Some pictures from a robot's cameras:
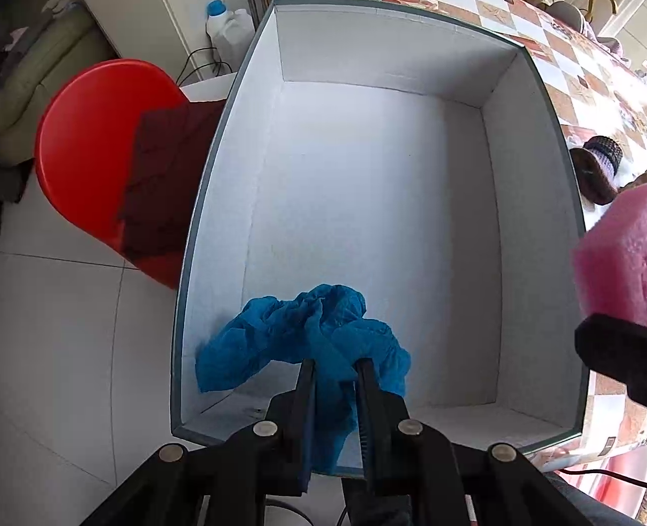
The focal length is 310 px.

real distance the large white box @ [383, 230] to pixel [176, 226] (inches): 15.8
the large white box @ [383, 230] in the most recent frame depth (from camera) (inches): 8.9
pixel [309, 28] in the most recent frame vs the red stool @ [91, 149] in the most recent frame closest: pixel [309, 28] in the most recent frame
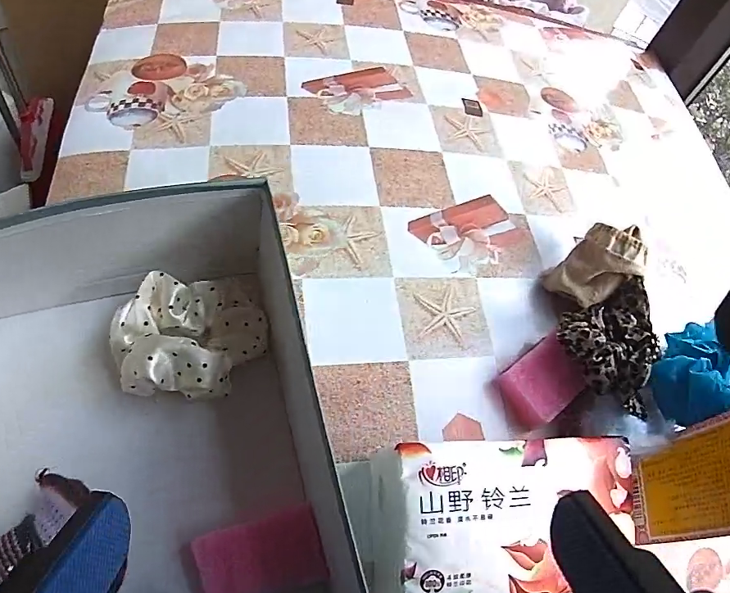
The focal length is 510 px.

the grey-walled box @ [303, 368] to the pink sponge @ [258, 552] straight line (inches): 4.3
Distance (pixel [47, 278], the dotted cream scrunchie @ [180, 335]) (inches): 3.8
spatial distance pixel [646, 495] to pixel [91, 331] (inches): 15.8
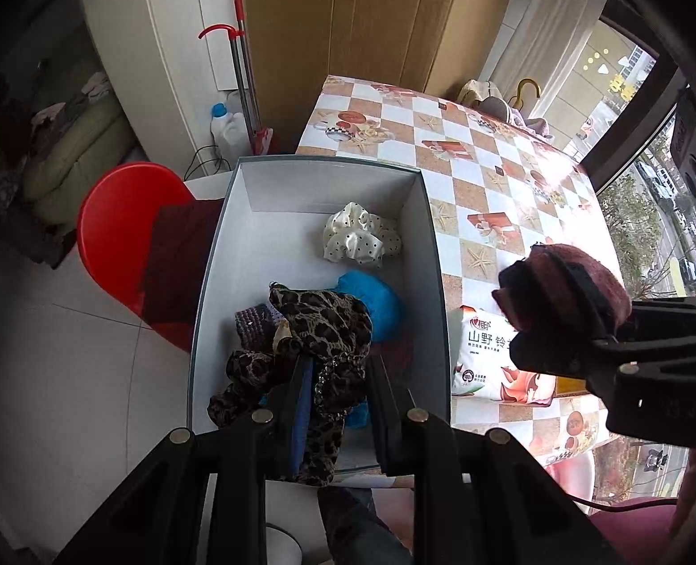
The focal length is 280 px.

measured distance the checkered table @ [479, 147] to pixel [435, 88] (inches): 13.5
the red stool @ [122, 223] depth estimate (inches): 17.1
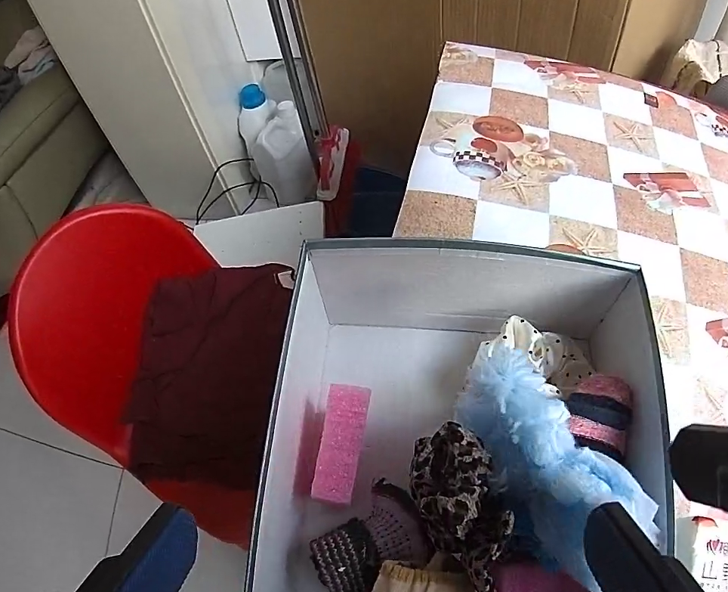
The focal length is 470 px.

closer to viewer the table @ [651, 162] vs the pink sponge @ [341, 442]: pink sponge
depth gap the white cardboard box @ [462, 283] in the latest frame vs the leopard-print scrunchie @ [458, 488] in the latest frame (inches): 3.6
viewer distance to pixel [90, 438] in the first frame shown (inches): 27.0
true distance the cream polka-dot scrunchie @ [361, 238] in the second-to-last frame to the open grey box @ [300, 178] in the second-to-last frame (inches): 3.9
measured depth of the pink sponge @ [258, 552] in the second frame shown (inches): 9.3
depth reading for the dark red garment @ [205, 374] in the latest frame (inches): 23.4
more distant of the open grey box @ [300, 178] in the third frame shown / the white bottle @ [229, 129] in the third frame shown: white bottle
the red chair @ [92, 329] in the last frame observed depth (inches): 20.8
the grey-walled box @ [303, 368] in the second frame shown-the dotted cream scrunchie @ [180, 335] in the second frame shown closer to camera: grey-walled box
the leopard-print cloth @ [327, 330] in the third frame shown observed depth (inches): 4.9
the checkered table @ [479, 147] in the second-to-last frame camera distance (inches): 18.5
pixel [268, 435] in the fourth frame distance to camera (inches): 8.2
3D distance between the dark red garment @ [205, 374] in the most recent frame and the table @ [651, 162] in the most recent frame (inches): 23.8
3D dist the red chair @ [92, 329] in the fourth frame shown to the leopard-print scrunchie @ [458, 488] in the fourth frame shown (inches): 20.4
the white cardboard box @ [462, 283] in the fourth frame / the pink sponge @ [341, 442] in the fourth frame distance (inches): 4.8
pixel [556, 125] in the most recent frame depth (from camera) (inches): 17.8
